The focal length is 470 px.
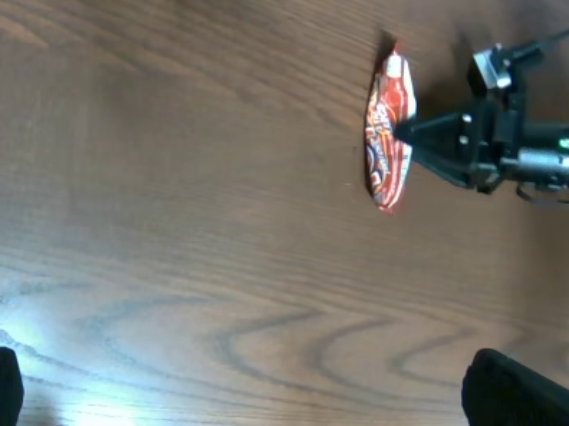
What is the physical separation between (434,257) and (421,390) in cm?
14.3

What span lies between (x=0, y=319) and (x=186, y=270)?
152 millimetres

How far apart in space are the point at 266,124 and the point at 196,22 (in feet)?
0.36

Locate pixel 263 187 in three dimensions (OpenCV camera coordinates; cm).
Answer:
(-2.1, -2.4, 43.4)

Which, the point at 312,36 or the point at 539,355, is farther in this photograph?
the point at 539,355

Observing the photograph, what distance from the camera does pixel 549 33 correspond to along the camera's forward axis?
0.58 metres

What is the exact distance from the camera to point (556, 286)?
589 mm

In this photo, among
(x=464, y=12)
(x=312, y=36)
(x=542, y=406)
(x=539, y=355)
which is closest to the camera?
(x=542, y=406)

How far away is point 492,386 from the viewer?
0.295ft

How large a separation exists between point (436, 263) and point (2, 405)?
479 millimetres

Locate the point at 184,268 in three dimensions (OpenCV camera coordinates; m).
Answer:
(-0.089, 0.049, 0.405)

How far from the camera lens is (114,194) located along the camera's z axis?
37.9 cm

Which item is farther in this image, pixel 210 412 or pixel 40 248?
pixel 210 412

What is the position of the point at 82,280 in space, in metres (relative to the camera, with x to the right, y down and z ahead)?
(-0.167, 0.056, 0.370)

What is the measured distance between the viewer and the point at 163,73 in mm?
394

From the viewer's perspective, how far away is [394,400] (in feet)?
1.63

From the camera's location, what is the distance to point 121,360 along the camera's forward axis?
1.262 feet

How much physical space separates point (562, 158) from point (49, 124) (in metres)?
0.43

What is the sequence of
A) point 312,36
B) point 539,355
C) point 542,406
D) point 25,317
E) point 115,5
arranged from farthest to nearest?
point 539,355 > point 312,36 > point 115,5 > point 25,317 > point 542,406

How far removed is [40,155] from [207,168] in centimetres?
13.8

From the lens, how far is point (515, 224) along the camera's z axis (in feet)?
1.84

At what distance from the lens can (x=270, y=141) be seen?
0.44m

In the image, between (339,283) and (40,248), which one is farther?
(339,283)
